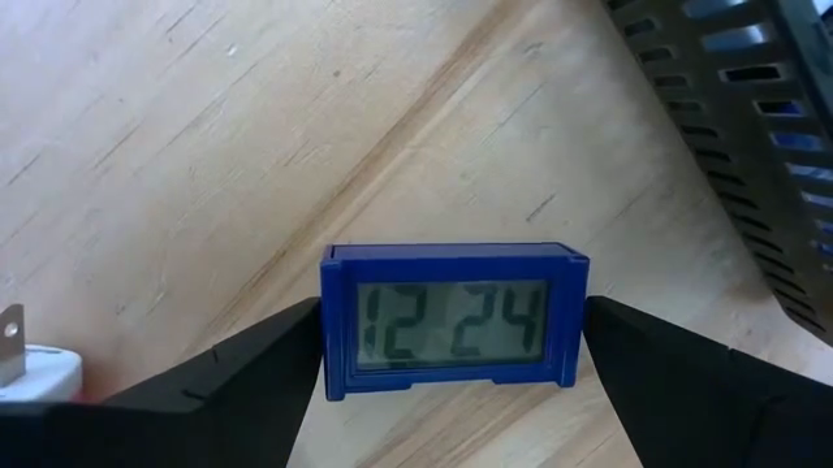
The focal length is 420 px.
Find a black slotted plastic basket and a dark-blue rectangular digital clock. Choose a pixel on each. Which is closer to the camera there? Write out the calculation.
Black slotted plastic basket: pixel (733, 53), depth ≈ 7.2 cm
Dark-blue rectangular digital clock: pixel (447, 312), depth ≈ 9.9 cm
Compare the depths: 7.2 < 9.9
Closer to the camera: black slotted plastic basket
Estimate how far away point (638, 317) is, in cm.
9.0
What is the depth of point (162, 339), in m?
0.104
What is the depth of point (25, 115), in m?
0.090
